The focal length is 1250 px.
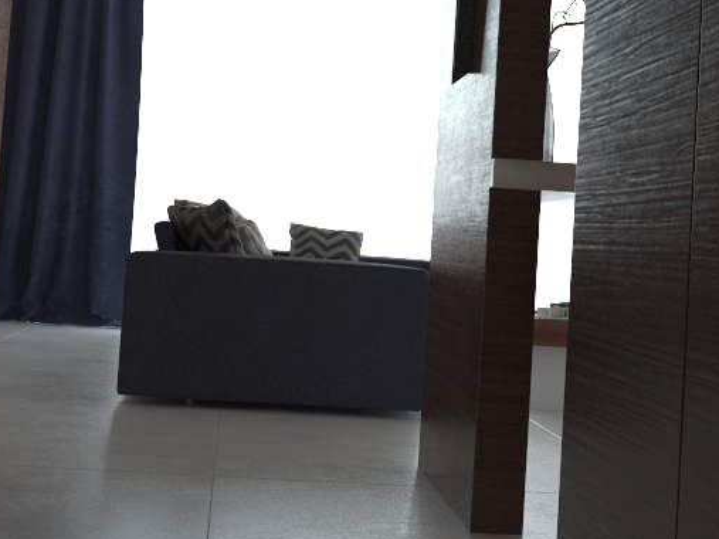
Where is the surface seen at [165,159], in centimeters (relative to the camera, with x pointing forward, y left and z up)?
(736, 115, 65)

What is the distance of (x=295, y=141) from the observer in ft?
24.6

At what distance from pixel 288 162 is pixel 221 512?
5011 mm

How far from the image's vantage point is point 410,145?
24.7 feet

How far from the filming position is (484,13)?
2736 mm

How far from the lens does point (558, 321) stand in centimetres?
464

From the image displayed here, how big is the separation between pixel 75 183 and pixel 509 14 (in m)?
5.09

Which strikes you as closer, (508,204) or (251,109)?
(508,204)

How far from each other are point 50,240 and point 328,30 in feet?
6.80

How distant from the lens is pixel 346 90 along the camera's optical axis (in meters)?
7.50

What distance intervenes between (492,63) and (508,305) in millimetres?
507

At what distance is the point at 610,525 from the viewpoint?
5.49ft

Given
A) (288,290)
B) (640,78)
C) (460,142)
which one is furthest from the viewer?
(288,290)

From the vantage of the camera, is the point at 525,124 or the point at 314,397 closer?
the point at 525,124

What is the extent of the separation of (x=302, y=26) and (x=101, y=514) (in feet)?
17.5

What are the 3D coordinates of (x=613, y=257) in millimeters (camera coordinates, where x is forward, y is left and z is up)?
(1716, -345, 18)

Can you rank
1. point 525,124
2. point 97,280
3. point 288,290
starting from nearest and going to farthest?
1. point 525,124
2. point 288,290
3. point 97,280

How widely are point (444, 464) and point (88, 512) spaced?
835 mm

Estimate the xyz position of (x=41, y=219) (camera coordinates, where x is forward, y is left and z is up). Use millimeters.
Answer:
(7212, 1841, 293)

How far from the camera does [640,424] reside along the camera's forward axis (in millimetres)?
1574

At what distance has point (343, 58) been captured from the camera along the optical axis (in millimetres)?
7529

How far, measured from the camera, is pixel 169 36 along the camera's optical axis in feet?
24.1
